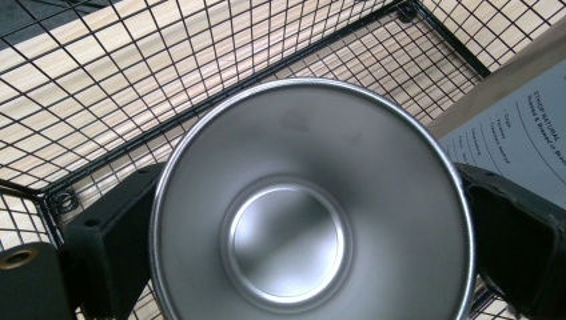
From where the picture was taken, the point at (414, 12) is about 9.7 in away.
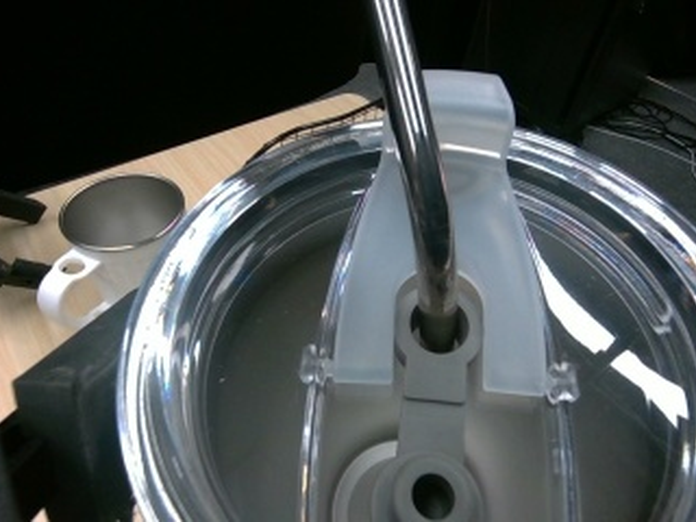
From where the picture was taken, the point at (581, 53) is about 57.8 in away.
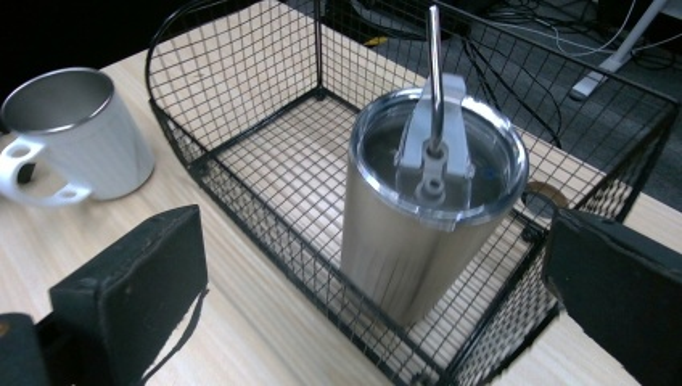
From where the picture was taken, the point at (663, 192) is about 46.7 in away.
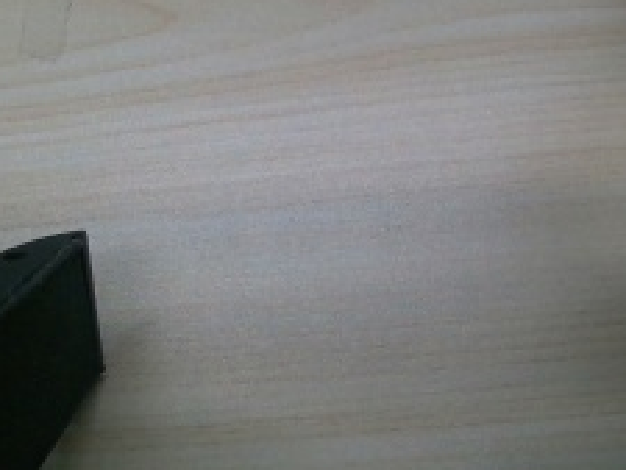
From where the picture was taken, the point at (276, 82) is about 4.9 in away.
